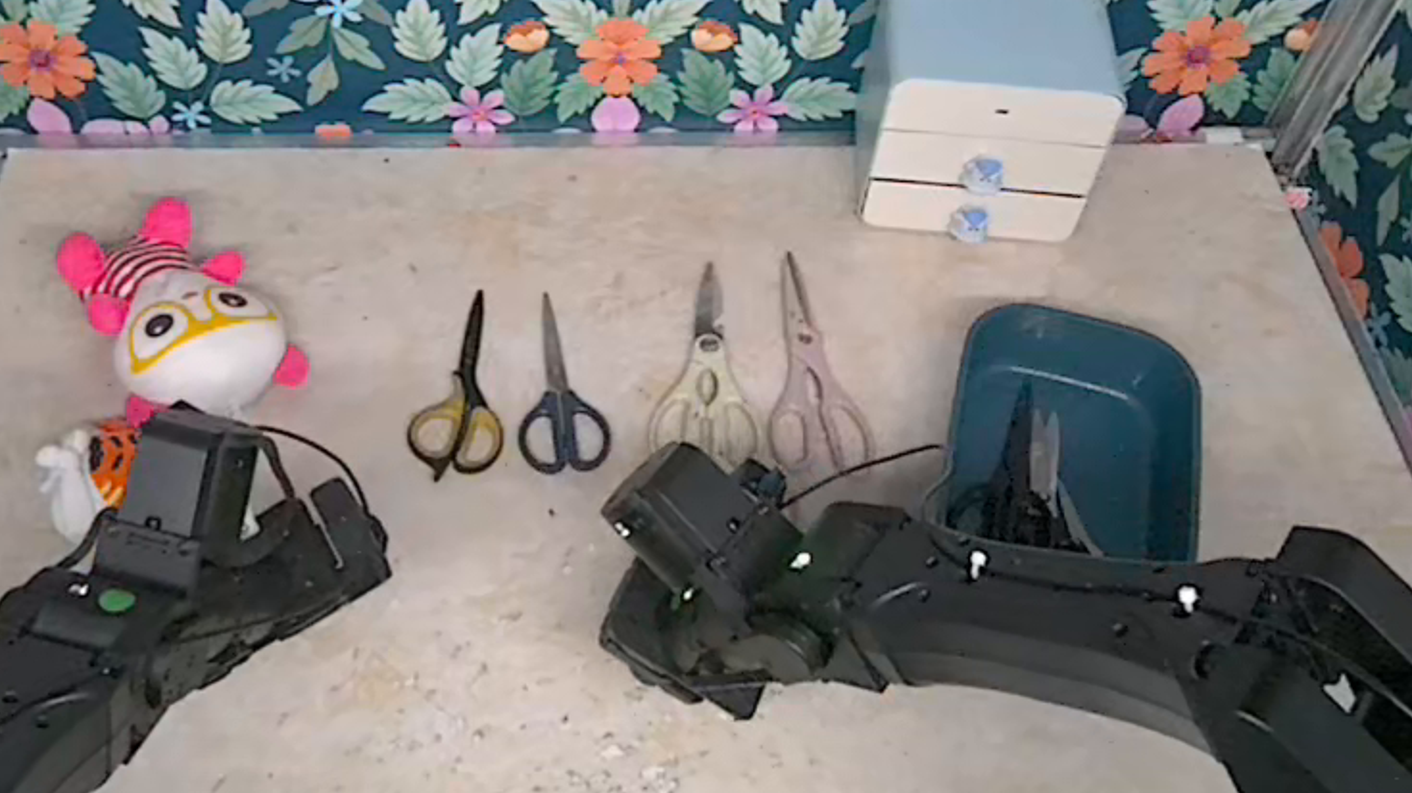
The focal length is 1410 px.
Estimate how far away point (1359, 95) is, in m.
1.182
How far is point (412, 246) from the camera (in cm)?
116.9
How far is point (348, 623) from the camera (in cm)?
94.9
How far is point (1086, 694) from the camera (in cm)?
53.8
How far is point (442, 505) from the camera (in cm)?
100.8
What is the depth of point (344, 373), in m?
1.084
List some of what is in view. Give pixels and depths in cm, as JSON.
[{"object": "dark blue scissors", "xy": [561, 427], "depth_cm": 104.8}, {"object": "pink scissors", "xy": [811, 423], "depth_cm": 105.0}, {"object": "black yellow scissors", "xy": [462, 429], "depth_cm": 103.6}, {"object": "teal plastic storage box", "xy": [1061, 421], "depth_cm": 104.2}, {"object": "small white drawer cabinet", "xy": [984, 100], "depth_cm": 106.0}]
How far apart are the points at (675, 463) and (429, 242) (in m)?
0.492
